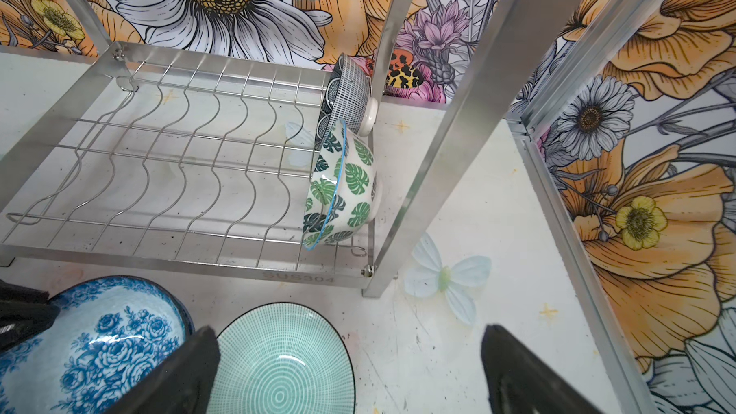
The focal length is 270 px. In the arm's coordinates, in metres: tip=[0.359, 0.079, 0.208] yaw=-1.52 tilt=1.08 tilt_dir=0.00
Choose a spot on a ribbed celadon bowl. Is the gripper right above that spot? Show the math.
Ribbed celadon bowl: pixel (281, 370)
Going straight down, the gripper lands at: (327, 370)
Offset right in the picture ~ -0.036 m
Offset up in the picture ~ 0.001 m
Picture right, in the arm's axes = (cos(yaw), sin(yaw)) = (cos(-1.52), sin(-1.52)) = (0.051, -0.999)
Picture up, in the arm's axes = (-sin(yaw), cos(yaw)) = (0.999, 0.051)
Move = offset right * picture right + offset up * picture up = -0.036 * (0.051, -0.999) + 0.001 * (0.999, 0.051) = (-0.001, 0.036) m
Goal = tip + move = (0.359, 0.079) + (-0.001, 0.036) = (0.358, 0.115) m
Length of the move = sqrt((-0.001)**2 + 0.036**2) = 0.036 m
Lined up (within 0.02 m)? 0.036 >= 0.02, so no
